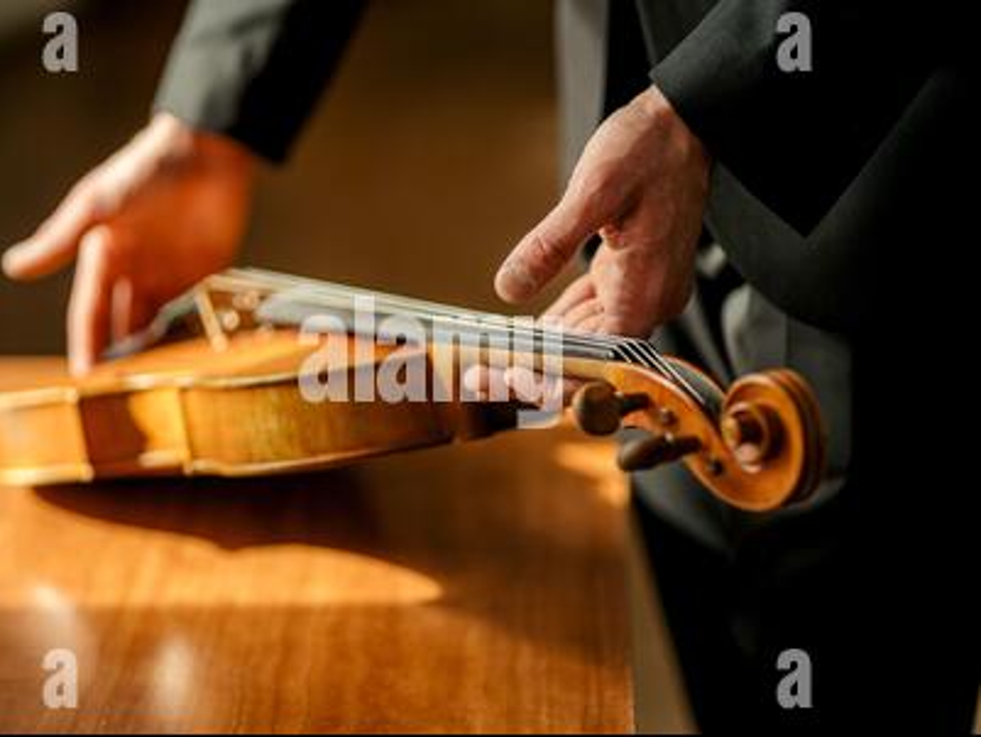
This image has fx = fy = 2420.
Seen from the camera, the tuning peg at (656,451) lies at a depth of 103.0 cm.
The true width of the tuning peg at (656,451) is 1.2 cm.
